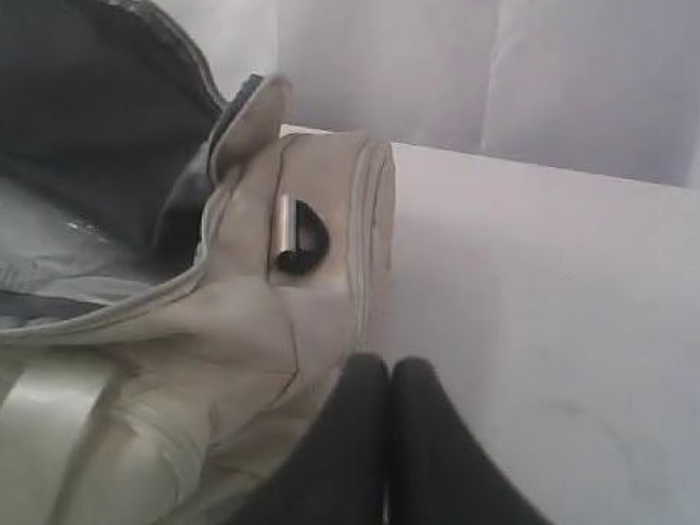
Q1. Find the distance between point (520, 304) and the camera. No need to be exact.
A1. about 59 cm

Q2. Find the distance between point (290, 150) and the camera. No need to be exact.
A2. about 46 cm

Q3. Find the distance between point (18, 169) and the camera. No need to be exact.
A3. about 53 cm

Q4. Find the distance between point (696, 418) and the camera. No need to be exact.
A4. about 50 cm

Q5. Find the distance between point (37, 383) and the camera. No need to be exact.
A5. about 34 cm

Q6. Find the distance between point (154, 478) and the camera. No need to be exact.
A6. about 32 cm

